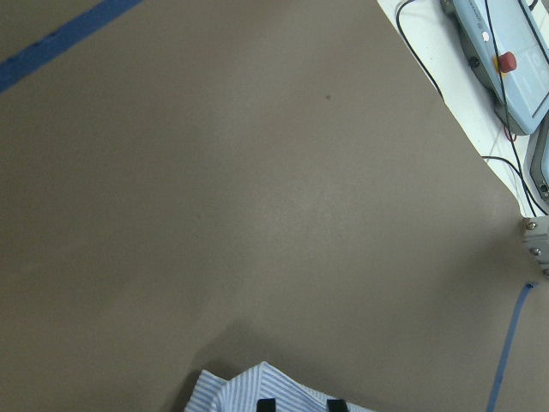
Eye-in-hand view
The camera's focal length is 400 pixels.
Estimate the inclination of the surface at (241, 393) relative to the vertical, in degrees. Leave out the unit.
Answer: 77
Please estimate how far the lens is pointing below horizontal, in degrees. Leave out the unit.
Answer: 55
